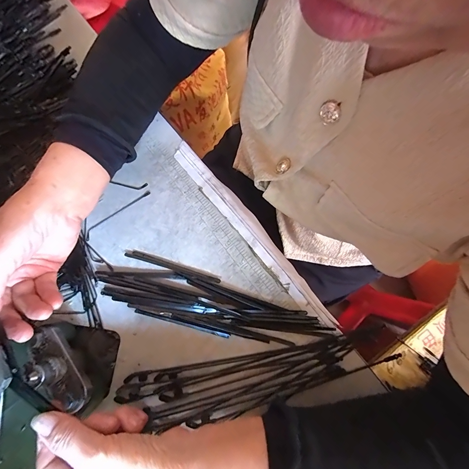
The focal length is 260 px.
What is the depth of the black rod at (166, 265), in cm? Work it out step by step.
Edge pixels: (125, 252), (220, 281)
True size ≈ 10.6 cm
Apparent size = sqrt((220 - 125)^2 + (281 - 252)^2) = 99 px
Depth = focal length * true size / apparent size = 260 * 10.6 / 99 = 27.8 cm
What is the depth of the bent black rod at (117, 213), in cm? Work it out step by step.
Edge pixels: (86, 237), (149, 190)
True size ≈ 8.9 cm
Apparent size = sqrt((149 - 86)^2 + (237 - 190)^2) = 79 px
Depth = focal length * true size / apparent size = 260 * 8.9 / 79 = 29.3 cm
